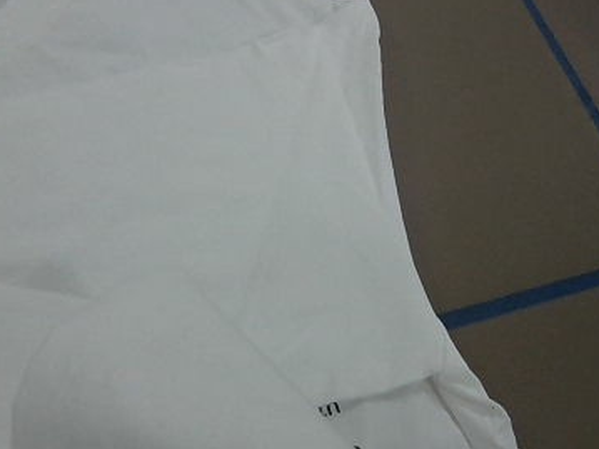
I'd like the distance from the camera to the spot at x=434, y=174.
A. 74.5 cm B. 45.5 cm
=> B
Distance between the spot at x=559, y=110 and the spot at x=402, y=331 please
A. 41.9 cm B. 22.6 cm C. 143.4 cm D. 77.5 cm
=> B
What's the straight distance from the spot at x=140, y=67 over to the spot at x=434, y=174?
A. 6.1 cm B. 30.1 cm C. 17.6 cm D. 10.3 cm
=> C
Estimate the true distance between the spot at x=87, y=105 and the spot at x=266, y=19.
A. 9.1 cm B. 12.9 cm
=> B
